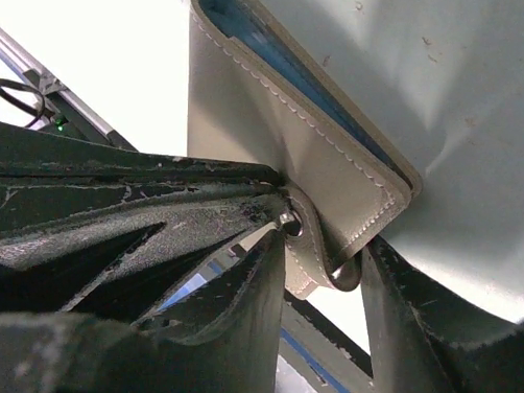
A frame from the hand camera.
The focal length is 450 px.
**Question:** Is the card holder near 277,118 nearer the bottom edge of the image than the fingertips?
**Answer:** no

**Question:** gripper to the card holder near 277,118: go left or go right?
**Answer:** left

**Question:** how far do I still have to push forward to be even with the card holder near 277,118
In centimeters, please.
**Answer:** 0.8

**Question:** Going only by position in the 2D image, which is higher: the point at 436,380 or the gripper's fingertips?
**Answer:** the gripper's fingertips

